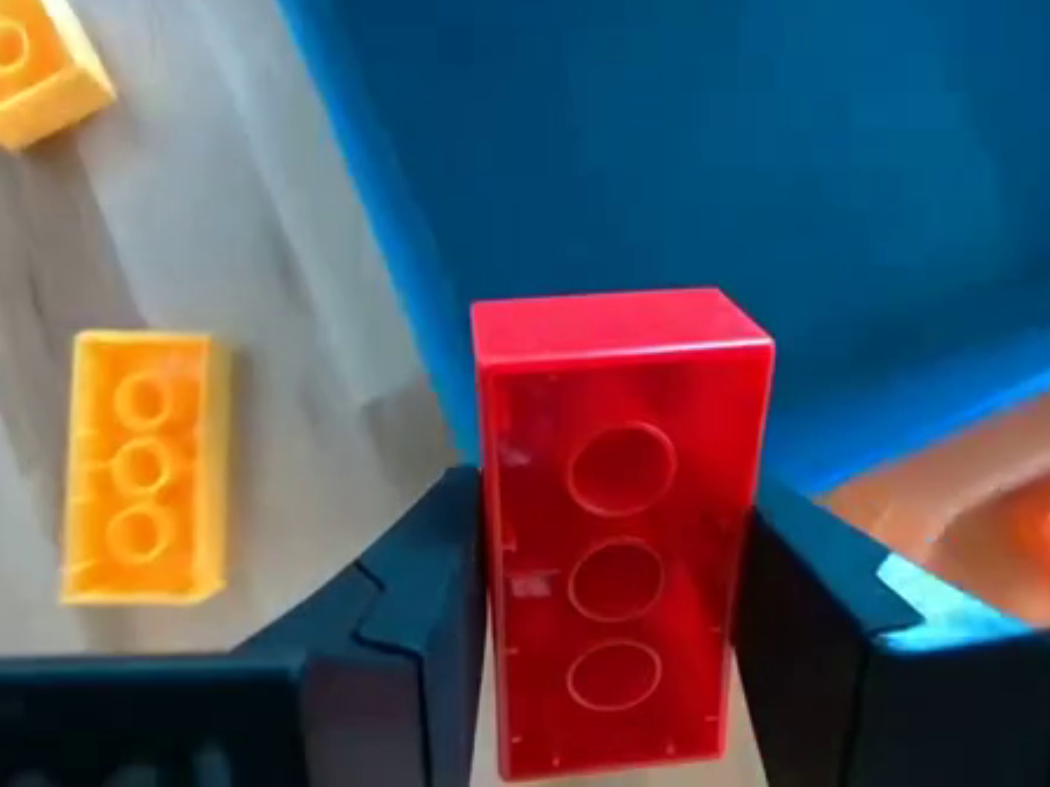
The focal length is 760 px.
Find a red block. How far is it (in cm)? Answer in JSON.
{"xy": [623, 377], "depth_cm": 8.1}
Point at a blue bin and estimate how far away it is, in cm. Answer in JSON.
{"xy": [900, 137], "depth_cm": 22.4}
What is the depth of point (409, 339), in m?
0.212
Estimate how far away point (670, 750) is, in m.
0.101
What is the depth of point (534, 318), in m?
0.091
